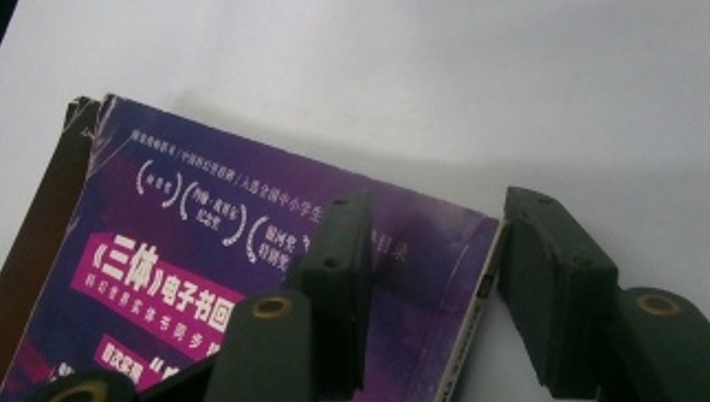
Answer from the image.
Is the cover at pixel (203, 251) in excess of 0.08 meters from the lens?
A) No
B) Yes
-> B)
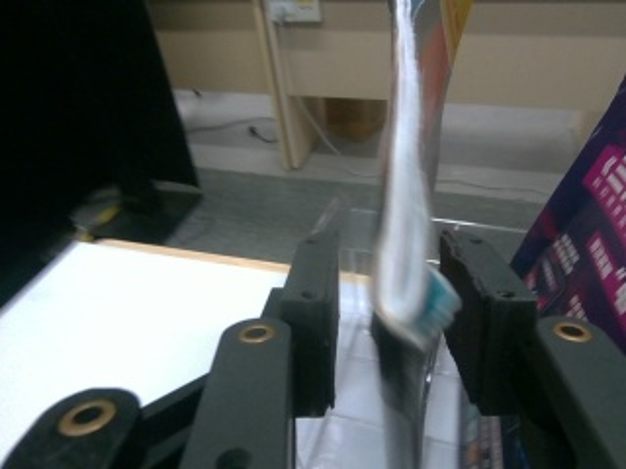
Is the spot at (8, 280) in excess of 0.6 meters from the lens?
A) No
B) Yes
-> B)
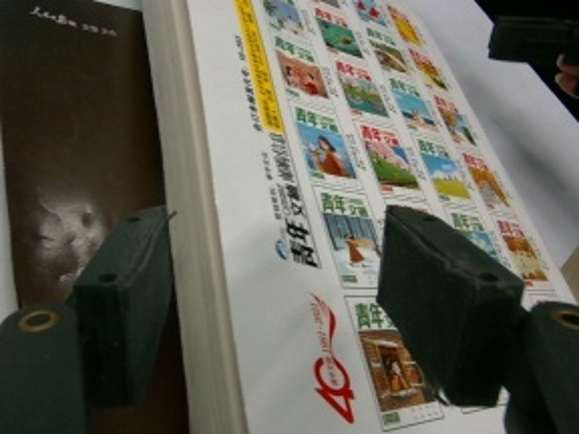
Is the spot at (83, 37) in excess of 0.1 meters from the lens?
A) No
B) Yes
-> B)
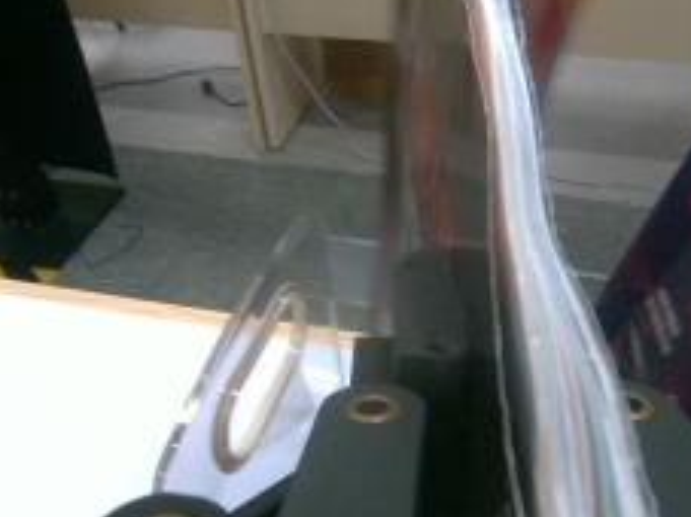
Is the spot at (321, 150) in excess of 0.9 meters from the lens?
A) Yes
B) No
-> A)
